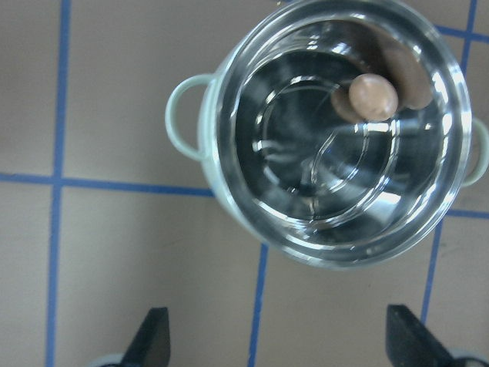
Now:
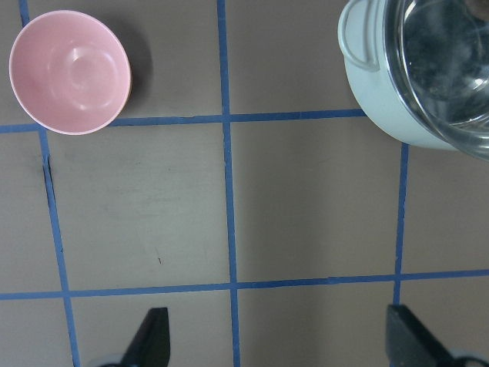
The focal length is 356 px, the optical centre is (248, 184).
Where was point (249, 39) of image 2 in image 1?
[95, 95]
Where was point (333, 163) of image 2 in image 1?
[183, 247]
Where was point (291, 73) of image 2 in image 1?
[143, 140]
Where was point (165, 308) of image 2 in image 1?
on the gripper
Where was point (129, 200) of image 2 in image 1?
out of view
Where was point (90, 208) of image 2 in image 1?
out of view
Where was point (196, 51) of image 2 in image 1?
[27, 98]
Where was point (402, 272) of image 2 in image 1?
out of view
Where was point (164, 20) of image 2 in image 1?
out of view
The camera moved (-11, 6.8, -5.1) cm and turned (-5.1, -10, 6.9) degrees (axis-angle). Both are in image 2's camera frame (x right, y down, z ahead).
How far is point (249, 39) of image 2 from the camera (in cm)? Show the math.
Same point in image 1: (95, 95)
Lens distortion: small
Corrected for the turn = (95, 95) rotated by (5.1, 10, -6.9) degrees = (151, 82)
Shift in x = 151 − 249 = -98 px
Pixels from centre = 151 − 248 = -97 px
Depth = (focal length × move right − pixels from centre × move ahead) / shift = (356 × (-11) − (-97) × (-5.1)) / (-98) = (-3916 − 494.7) / (-98) = -4410.7 / (-98) = 45.0 cm
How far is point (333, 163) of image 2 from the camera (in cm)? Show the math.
Same point in image 1: (183, 247)
Lens distortion: small
Corrected for the turn = (183, 247) rotated by (5.1, 10, -6.9) degrees = (252, 218)
Shift in x = 252 − 333 = -81 px
Pixels from centre = 252 − 248 = 4 px
Depth = (focal length × move right − pixels from centre × move ahead) / shift = (356 × (-11) − 4 × (-5.1)) / (-81) = (-3916 − (-20.4)) / (-81) = -3895.6 / (-81) = 48.1 cm
